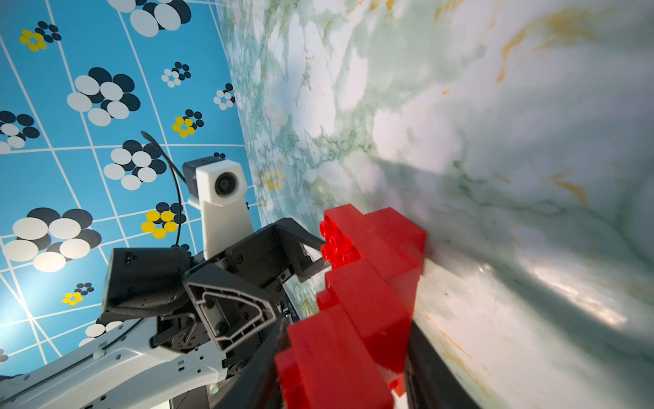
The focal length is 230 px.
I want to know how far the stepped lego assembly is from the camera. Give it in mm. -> 61mm
